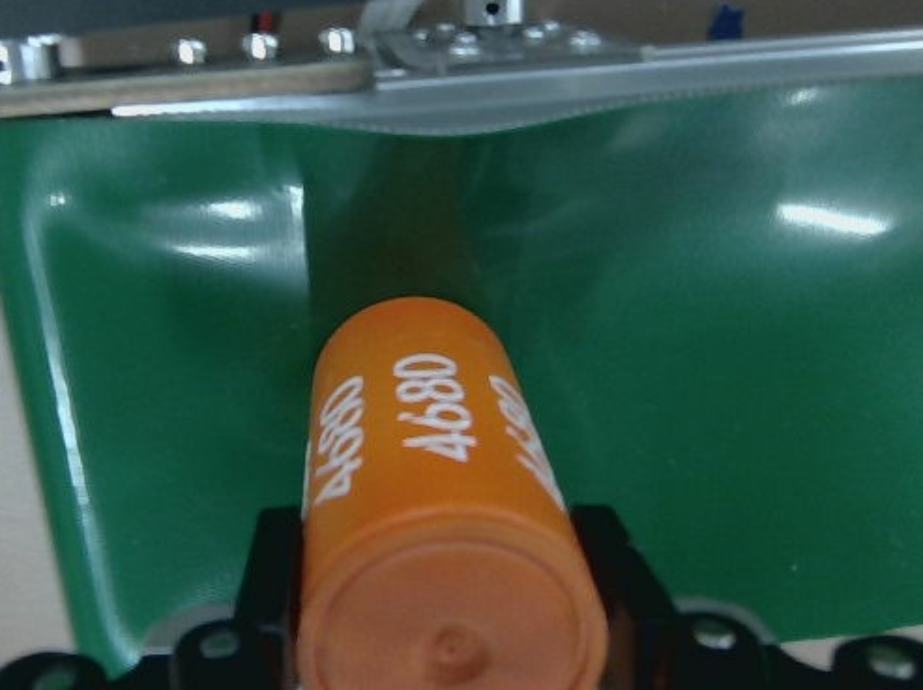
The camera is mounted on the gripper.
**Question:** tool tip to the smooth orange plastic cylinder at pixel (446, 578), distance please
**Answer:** From the fingertips, the distance to the smooth orange plastic cylinder at pixel (446, 578) comes to 39mm.

